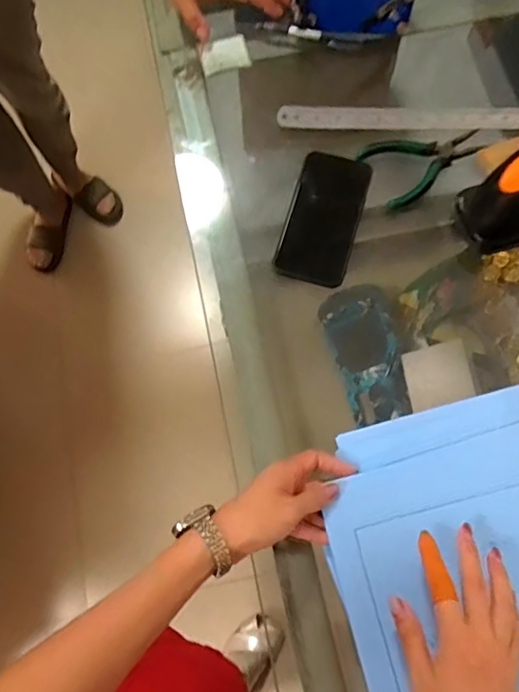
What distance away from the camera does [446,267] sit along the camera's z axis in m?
1.313

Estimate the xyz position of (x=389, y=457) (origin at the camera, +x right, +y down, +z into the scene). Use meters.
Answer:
(0.127, 0.110, 0.527)

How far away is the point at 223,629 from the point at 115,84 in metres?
1.379

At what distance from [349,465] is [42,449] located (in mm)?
1296

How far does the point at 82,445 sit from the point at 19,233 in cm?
63.4

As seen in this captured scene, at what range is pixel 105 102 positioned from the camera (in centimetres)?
142.4

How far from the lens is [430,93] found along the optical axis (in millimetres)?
1693

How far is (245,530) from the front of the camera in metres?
0.433

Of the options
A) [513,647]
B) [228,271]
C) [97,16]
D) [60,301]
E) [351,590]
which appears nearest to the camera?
[513,647]

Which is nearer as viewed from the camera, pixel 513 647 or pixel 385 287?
pixel 513 647

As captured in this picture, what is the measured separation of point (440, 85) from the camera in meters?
1.687

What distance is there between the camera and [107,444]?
1.617 meters

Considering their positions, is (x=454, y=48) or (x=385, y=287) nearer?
(x=385, y=287)

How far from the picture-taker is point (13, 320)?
1536 millimetres

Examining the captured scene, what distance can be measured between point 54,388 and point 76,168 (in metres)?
0.635

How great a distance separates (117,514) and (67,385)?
41.2 centimetres

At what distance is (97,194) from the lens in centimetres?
154.7

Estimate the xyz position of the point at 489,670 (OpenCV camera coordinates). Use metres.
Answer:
(0.169, 0.238, 0.396)

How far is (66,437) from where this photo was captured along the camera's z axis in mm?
1594

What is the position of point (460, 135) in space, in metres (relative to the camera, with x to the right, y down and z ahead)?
(0.238, -0.250, 0.638)

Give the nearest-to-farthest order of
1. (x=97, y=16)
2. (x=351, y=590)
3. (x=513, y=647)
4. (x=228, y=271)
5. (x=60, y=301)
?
(x=513, y=647) < (x=351, y=590) < (x=228, y=271) < (x=97, y=16) < (x=60, y=301)

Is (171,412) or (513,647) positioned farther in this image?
(171,412)

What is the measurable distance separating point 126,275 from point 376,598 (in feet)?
4.307
